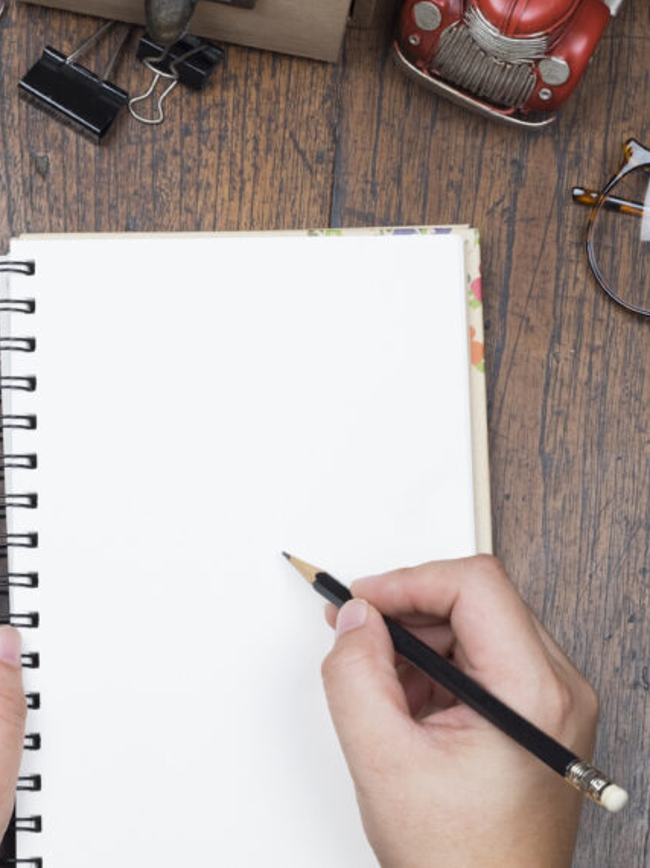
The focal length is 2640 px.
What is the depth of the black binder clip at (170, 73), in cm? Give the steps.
Endpoints: (136, 56), (223, 56)
Actual span: about 2.9 cm
Span in pixels = 223 - 136 = 87 px
Depth = focal length * actual span / span in pixels = 2640 * 2.9 / 87 = 88.0 cm
